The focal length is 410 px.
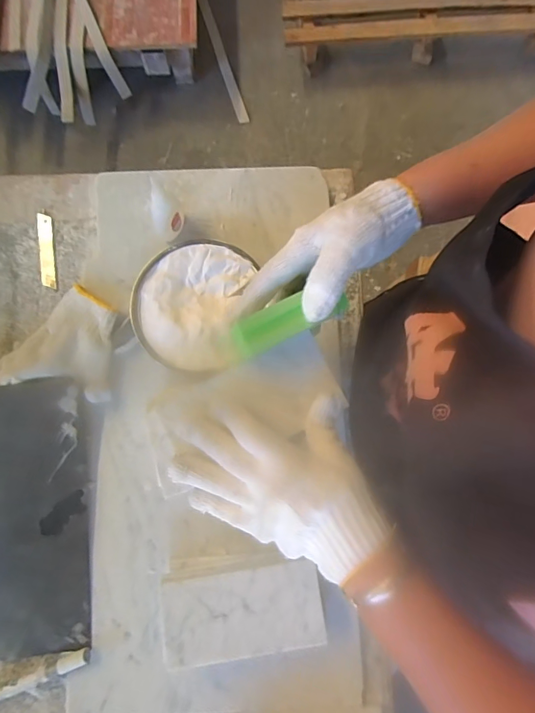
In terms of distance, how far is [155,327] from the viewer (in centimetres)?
43.4

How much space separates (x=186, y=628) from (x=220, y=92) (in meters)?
1.606

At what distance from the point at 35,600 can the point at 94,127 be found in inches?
57.04

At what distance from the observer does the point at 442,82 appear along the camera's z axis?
4.759 feet

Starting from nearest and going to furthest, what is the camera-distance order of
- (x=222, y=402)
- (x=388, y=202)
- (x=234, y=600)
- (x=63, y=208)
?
1. (x=388, y=202)
2. (x=222, y=402)
3. (x=234, y=600)
4. (x=63, y=208)

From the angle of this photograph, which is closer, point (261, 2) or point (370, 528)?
point (370, 528)

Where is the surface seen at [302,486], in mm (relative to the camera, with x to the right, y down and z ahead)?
(26, 97, 303)

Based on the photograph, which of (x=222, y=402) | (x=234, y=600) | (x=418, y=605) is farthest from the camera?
(x=234, y=600)

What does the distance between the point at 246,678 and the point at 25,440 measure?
0.337 m

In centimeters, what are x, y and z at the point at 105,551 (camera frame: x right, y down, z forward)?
(-17.2, 20.8, 43.4)

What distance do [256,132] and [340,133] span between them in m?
0.292

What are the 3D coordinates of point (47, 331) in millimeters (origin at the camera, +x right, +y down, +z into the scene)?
(-249, -29, 463)

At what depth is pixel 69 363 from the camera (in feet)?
1.461

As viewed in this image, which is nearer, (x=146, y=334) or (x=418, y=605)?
(x=418, y=605)

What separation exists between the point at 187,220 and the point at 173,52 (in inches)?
47.34

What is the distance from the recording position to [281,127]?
4.690 ft

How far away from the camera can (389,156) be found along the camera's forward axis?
4.713ft

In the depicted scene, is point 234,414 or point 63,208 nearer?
point 234,414

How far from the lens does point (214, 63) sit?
1447mm

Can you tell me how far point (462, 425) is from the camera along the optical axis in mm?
201

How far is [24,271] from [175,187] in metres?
0.212

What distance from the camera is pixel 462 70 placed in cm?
144.7

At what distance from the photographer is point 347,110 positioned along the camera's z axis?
56.74 inches
